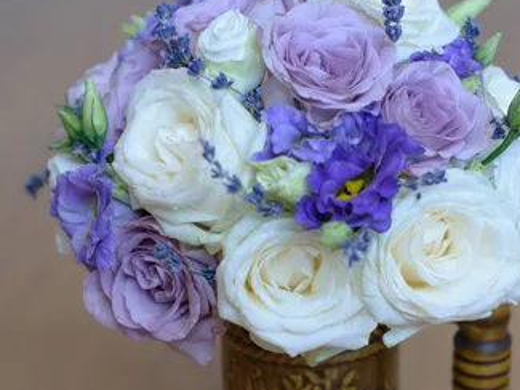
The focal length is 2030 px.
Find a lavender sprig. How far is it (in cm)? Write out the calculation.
Pixel: (237, 184)
Opposite edges: (200, 143), (279, 214)
Apparent span = √((279 - 200)² + (214 - 143)²) = 106 px
Physical span ≈ 4.3 cm
Distance from the camera = focal length · physical span / apparent span = 2030 · 4.3 / 106 = 82.3 cm
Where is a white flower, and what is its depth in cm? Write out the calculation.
Pixel: (181, 154)
Opposite edges: (172, 69), (208, 250)
Apparent span = √((208 - 172)² + (250 - 69)²) = 185 px
Physical span ≈ 7.6 cm
Distance from the camera = focal length · physical span / apparent span = 2030 · 7.6 / 185 = 83.4 cm
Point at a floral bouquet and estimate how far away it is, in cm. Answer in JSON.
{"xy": [306, 163], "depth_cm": 81.4}
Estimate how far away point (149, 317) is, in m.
0.857
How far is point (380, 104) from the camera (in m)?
0.832
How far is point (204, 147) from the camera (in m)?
0.814
